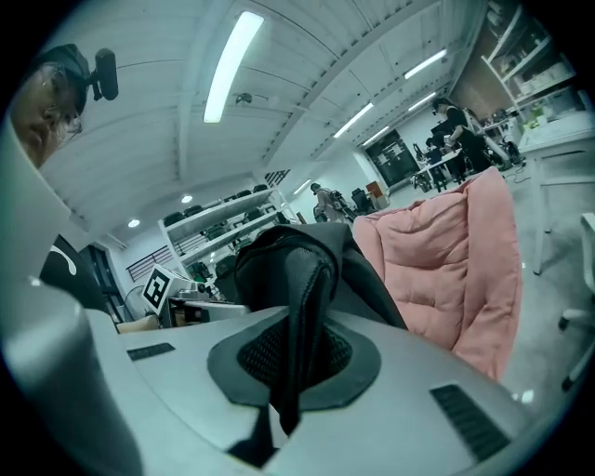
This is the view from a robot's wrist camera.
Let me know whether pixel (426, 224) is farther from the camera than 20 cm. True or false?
True
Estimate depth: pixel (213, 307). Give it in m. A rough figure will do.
About 0.17 m
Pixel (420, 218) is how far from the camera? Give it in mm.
About 398 mm
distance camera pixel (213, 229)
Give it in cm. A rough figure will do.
About 200 cm
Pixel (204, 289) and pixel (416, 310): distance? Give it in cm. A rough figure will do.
About 68 cm
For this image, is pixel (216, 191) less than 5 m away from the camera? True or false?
True
